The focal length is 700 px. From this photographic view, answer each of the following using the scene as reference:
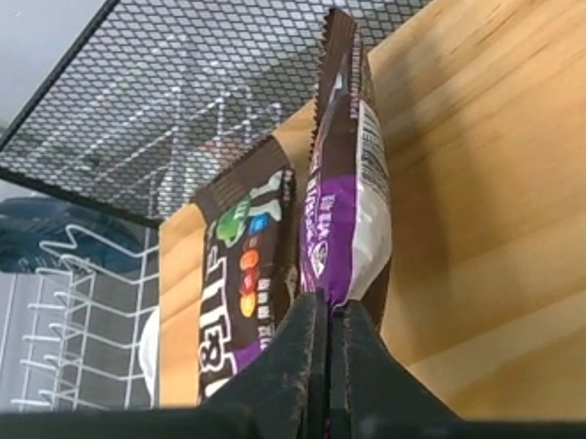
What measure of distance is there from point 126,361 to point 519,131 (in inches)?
21.33

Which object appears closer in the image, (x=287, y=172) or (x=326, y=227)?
(x=326, y=227)

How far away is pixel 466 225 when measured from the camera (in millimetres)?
192

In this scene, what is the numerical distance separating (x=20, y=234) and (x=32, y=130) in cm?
42.1

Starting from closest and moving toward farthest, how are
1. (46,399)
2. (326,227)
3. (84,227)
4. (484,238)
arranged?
(326,227) → (484,238) → (84,227) → (46,399)

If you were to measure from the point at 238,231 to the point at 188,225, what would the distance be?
75 millimetres

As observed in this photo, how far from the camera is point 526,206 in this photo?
0.18 m

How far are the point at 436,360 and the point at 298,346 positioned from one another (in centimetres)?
8.9

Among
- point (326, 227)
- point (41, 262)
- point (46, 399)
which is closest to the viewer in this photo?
point (326, 227)

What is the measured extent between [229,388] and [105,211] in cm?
25.1

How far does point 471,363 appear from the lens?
0.585 ft

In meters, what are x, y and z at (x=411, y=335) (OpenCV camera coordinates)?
(0.034, 0.033, 0.197)

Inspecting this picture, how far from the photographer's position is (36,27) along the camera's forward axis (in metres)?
0.66

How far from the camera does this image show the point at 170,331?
30.3 cm

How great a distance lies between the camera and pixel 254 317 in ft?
0.73

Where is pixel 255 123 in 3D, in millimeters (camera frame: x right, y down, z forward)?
(-15, -39, 283)

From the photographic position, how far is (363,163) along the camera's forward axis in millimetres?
165

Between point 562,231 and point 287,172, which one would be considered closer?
point 562,231

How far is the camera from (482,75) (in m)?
0.20

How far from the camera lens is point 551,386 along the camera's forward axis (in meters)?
0.16

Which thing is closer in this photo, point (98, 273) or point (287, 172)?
point (287, 172)

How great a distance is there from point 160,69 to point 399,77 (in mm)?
87

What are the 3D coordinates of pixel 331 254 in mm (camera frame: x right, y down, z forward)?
(8, 7, 148)
